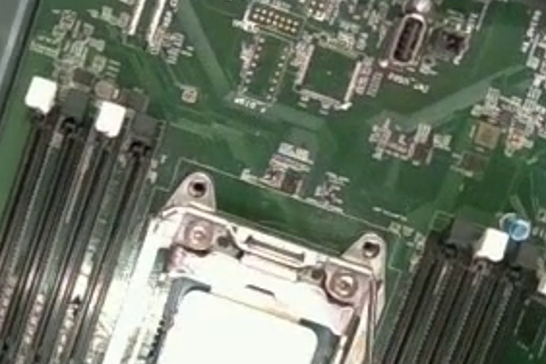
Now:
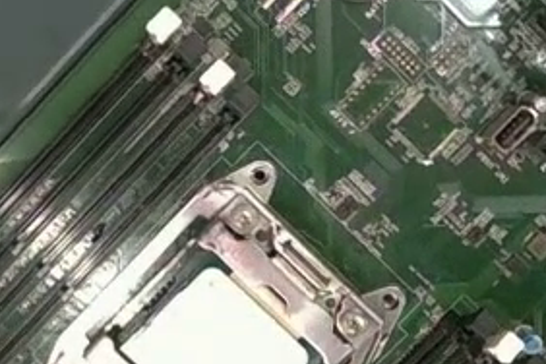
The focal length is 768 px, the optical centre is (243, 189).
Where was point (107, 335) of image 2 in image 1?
out of view
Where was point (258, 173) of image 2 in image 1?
[195, 186]
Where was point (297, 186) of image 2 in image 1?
[236, 182]
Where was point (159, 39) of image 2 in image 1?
[44, 108]
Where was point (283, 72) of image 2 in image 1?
[175, 84]
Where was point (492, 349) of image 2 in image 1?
[481, 252]
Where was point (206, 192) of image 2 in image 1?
[155, 225]
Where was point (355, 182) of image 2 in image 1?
[288, 155]
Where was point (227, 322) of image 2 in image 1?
[227, 335]
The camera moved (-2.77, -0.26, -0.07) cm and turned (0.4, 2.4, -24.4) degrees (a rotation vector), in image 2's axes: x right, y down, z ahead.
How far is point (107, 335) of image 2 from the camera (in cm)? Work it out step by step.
In image 1: out of view, so can't triangulate
Estimated depth ≈ 23.5 cm
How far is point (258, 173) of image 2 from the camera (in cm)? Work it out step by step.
In image 1: (195, 186)
Lens distortion: small
With the camera's turn undone = (195, 186) rotated by (-0.4, -2.4, 24.4) degrees = (168, 165)
Shift in x = 168 - 258 = -90 px
Pixels from centre = 168 - 243 = -75 px
Depth = (focal length × move right - pixels from centre × move ahead) / shift = (768 × (-2.77) - (-75) × (-0.07)) / (-90) = (-2127.36 - 5.25) / (-90) = -2132.61 / (-90) = 23.7 cm
